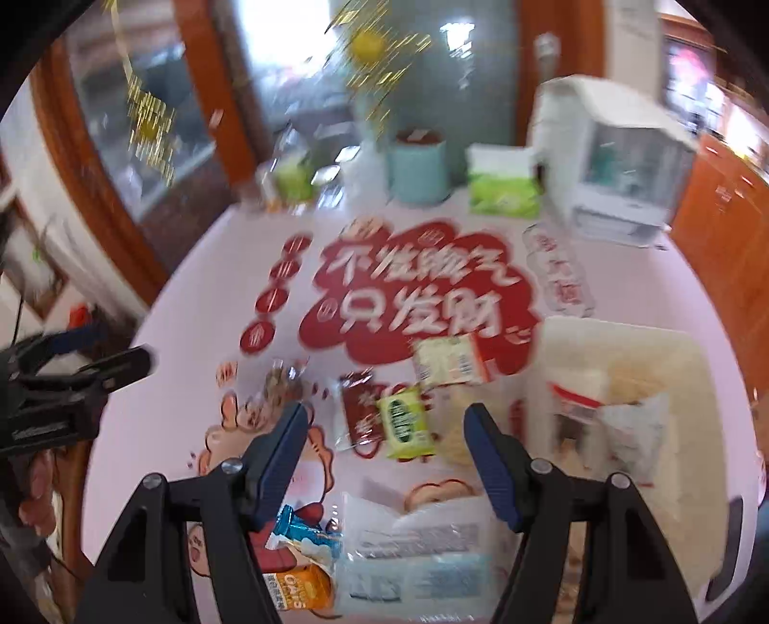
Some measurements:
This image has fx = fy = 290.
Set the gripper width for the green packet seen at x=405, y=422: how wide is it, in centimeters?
Just about 4.2 cm.
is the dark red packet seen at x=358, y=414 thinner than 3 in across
yes
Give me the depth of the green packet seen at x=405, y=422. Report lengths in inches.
It's roughly 10.7 in from the lens.
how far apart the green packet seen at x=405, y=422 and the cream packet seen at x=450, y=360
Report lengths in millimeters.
84 mm
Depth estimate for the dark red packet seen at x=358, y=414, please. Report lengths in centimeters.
Close to 28.7 cm.
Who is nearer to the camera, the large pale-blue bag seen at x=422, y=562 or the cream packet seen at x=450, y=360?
The large pale-blue bag, I think.
